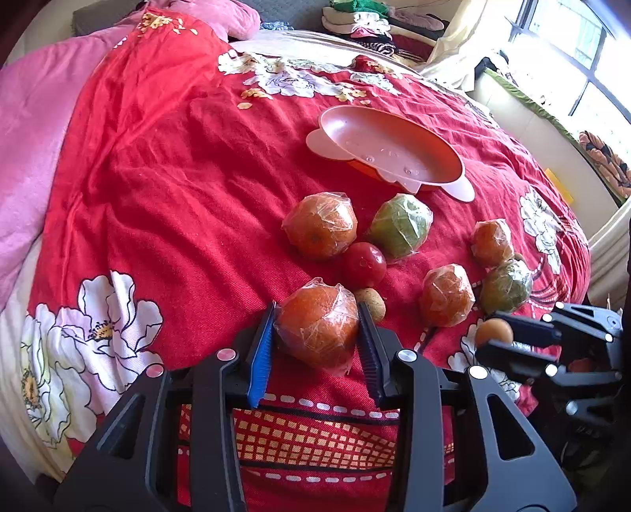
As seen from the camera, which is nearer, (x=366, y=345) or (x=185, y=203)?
(x=366, y=345)

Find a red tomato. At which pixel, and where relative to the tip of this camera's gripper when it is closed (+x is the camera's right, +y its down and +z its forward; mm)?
[363, 264], offset (28, -28, 6)

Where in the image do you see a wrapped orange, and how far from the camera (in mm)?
(317, 329), 95 mm

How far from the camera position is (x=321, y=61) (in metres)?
0.522

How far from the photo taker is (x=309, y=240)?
0.445ft

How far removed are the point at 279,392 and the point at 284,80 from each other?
0.389 meters

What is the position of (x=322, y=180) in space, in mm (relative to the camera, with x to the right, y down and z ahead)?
(6, -57, 186)

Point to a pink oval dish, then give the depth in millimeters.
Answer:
[394, 151], 238 millimeters

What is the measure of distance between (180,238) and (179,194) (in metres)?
0.044

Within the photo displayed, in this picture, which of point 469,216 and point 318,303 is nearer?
point 318,303

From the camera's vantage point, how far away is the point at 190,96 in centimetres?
24.9

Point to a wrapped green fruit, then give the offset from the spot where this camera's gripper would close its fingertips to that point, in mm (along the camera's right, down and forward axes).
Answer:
(400,224), offset (53, -52, 12)

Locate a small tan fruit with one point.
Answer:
(373, 303)

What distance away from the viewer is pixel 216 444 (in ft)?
0.137

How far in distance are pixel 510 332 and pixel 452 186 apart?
132mm

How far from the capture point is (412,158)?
0.780 ft

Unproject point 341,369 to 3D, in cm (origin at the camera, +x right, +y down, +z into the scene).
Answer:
(1.2, 5.3, 10.1)

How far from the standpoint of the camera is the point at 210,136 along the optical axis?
19.1cm

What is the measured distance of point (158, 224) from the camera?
0.126m

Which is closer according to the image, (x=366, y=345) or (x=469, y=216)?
(x=366, y=345)

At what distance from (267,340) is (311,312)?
22mm

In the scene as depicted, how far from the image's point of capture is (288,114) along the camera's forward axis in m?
0.235

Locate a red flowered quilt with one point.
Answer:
(157, 189)
